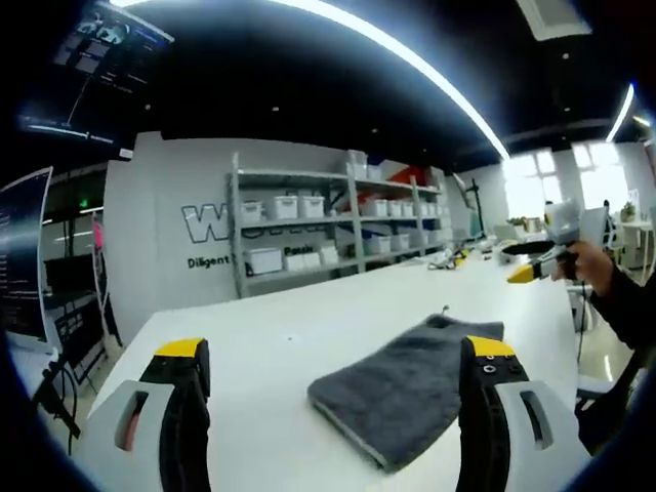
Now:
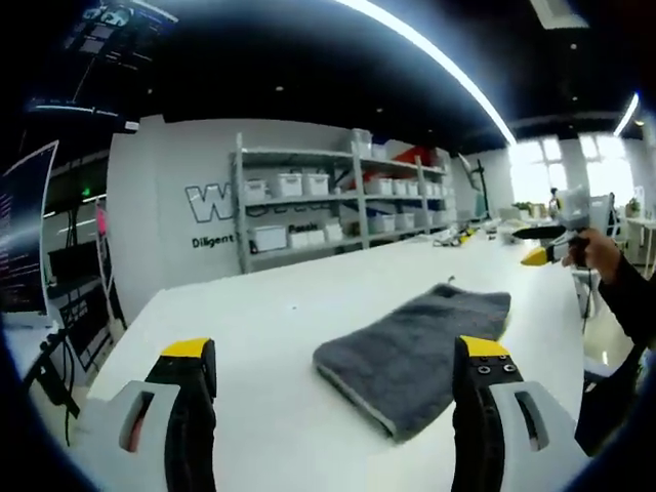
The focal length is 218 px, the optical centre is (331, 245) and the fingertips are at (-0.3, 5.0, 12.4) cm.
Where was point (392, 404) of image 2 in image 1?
[384, 439]
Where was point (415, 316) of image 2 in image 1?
[410, 349]
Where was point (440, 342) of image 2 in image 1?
[434, 377]
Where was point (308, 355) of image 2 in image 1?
[302, 389]
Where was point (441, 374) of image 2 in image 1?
[432, 410]
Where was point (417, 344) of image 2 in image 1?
[412, 380]
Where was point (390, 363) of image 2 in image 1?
[384, 399]
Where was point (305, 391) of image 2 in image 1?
[300, 425]
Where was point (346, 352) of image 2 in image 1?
[340, 387]
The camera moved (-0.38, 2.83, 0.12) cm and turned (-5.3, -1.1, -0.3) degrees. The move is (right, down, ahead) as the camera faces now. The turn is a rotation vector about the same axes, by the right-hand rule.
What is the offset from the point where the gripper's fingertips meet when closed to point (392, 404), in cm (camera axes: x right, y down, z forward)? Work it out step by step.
Match in image 1: (384, 439)
Lens distortion: too large to triangulate
Estimated depth ≈ 16.6 cm
Right of the camera ≈ 5.9 cm
Down from the camera ≈ 15.7 cm
From the fingertips = (right, down, depth) - fingertips = (5.9, 15.7, 16.6) - (-0.3, 5.0, 12.4) = (6.2, 10.7, 4.2) cm
Between the fingers? no
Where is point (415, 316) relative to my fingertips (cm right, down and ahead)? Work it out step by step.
Match in image 1: (410, 349)
Lens distortion: too large to triangulate
Estimated depth ≈ 33.9 cm
Right of the camera ≈ 14.3 cm
Down from the camera ≈ 12.1 cm
From the fingertips = (right, down, depth) - fingertips = (14.3, 12.1, 33.9) - (-0.3, 5.0, 12.4) = (14.6, 7.1, 21.5) cm
Between the fingers? no
